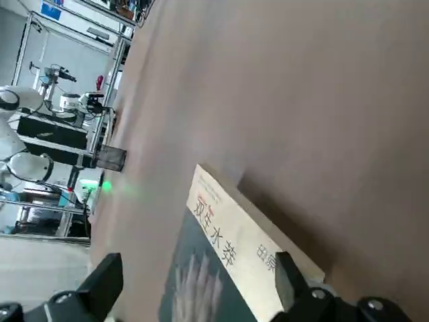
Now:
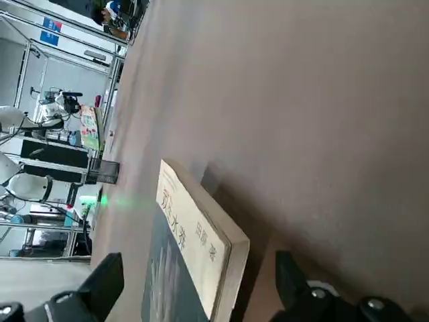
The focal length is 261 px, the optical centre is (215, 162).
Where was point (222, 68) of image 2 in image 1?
[264, 72]
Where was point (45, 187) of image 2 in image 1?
[46, 168]
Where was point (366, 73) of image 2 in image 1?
out of view
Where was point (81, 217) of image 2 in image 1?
[81, 201]
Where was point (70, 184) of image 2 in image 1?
[71, 166]
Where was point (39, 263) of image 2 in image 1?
[34, 242]
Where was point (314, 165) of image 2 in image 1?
[394, 200]
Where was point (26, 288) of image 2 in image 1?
[21, 266]
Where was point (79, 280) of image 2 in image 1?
[74, 262]
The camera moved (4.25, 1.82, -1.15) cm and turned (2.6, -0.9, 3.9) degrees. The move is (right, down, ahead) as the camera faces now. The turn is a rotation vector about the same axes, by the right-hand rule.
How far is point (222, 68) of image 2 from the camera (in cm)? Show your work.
In image 1: (264, 72)
Lens distortion: small
With the camera's turn undone = (264, 72) rotated by (-2.6, 0.9, -3.9) degrees = (262, 82)
Shift in x = 262 - 222 = 40 px
Pixels from centre = 262 - 215 = 47 px
Depth = (focal length · move right - pixels from centre · move ahead) / shift = (261 · 4.25 - 47 · (-1.15)) / 40 = (1109.25 - (-54.05)) / 40 = 1163.3 / 40 = 29.1 cm
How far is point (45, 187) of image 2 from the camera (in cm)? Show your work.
In image 1: (46, 168)
Lens distortion: small
With the camera's turn undone = (46, 168) rotated by (-2.6, 0.9, -3.9) degrees = (52, 191)
Shift in x = 52 - 45 = 7 px, too small to triangulate
Estimated depth ≈ 125.4 cm
